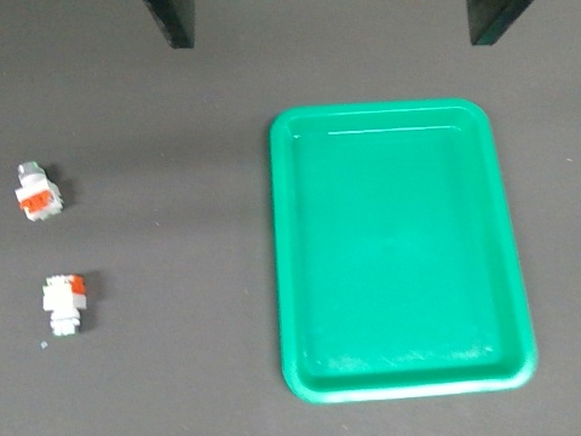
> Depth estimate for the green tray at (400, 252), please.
Approx. 21.4in
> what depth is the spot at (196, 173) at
Approx. 22.5in
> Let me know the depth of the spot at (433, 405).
Approx. 19.8in
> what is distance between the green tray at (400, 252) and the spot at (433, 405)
Approx. 6.5in
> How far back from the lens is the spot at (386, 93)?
Approx. 23.4in
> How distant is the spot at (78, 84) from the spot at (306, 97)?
Approx. 11.7in
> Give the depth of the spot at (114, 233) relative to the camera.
Approx. 21.8in
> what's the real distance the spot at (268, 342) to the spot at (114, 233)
Approx. 8.6in
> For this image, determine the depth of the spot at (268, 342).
Approx. 20.5in
